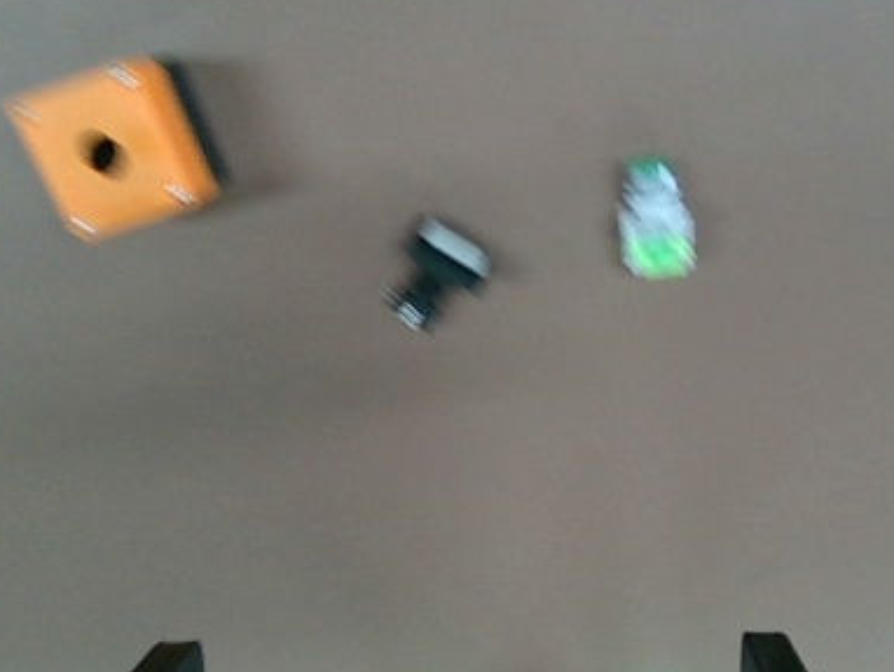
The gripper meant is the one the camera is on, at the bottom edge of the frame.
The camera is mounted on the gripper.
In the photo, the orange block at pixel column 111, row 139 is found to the left of the gripper.
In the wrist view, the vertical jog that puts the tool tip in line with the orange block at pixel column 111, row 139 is 12.7cm up.
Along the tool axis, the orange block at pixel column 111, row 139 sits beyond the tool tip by 32.7cm.
